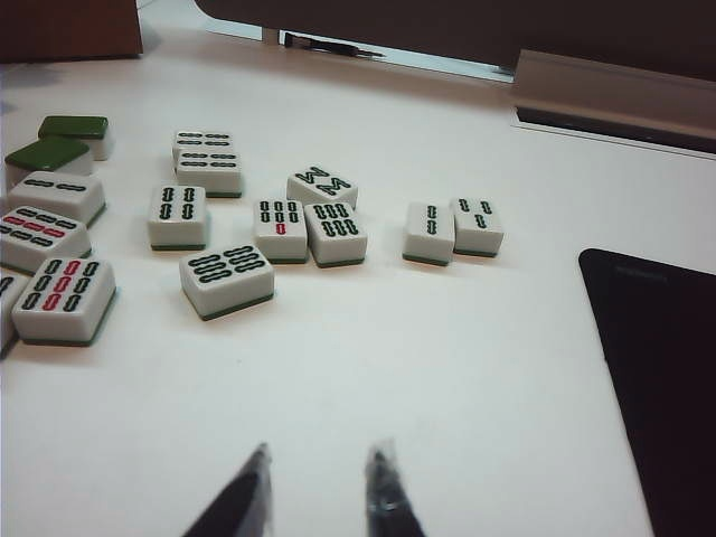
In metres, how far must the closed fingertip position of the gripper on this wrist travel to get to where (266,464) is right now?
0.134

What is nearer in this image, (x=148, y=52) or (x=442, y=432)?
(x=442, y=432)

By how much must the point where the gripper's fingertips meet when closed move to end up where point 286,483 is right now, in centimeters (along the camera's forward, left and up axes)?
(11.7, 2.4, -5.1)

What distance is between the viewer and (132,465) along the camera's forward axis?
0.209m

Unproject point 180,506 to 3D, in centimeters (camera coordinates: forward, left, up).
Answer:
(19.9, 7.3, -9.2)

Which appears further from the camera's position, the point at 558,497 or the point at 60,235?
the point at 60,235

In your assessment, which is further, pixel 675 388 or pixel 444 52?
pixel 444 52

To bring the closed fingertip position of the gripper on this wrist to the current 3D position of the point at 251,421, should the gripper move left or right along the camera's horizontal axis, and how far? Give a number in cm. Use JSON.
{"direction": "left", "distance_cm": 4.4}

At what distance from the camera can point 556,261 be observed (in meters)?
0.372

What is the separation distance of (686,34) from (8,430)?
0.768 metres

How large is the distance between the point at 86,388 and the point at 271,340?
0.088 meters

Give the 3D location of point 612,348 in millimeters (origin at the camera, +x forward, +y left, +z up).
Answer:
(303, -145, -47)

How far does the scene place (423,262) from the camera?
13.72 inches

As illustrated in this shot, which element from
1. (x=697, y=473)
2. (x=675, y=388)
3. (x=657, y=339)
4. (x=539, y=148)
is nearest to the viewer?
(x=697, y=473)

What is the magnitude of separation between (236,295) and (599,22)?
1.933ft

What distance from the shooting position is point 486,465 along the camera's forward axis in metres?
0.231

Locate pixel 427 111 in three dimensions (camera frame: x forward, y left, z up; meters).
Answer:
(0.581, -0.069, 0.181)

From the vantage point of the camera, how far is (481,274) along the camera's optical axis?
0.347 metres

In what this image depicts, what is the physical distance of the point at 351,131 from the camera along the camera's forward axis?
51.0 cm

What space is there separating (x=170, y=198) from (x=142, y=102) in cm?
22.2

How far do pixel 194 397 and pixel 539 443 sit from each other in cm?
16.5

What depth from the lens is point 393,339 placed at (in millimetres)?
286

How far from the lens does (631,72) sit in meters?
0.626

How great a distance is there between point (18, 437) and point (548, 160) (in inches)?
19.01

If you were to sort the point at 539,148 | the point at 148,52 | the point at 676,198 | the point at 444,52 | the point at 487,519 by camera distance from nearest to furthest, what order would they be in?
the point at 487,519
the point at 676,198
the point at 539,148
the point at 148,52
the point at 444,52

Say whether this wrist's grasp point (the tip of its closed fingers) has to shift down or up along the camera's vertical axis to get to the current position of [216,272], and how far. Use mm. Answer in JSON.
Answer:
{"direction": "up", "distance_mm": 37}

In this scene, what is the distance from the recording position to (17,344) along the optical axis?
0.821 ft
